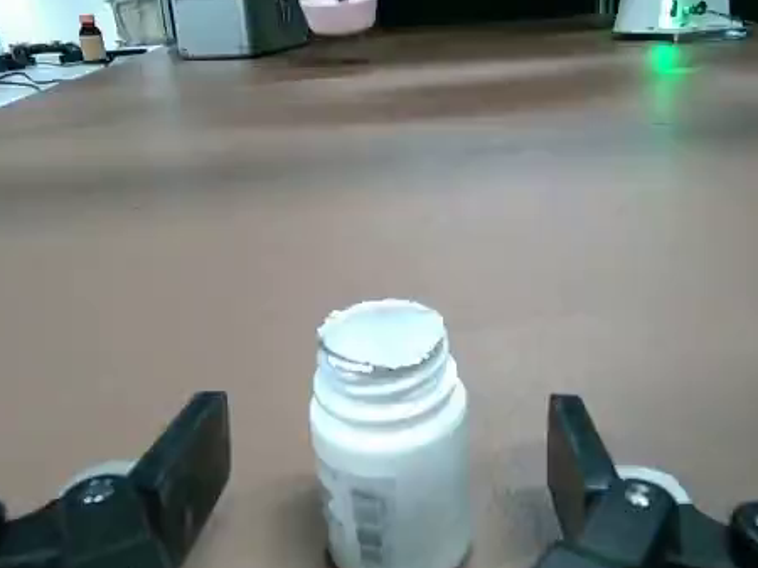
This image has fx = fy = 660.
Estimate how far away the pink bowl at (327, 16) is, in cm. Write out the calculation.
Physical size ≈ 10.1 cm
Edges: (304, 15), (377, 9)
Size in pixels = √((377 - 304)² + (15 - 9)²) = 73 px
Depth = focal length × physical size / size in pixels = 660 × 10.1 / 73 = 91.3 cm
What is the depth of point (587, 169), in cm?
42.2
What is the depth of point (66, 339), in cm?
24.9
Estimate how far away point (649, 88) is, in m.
0.685
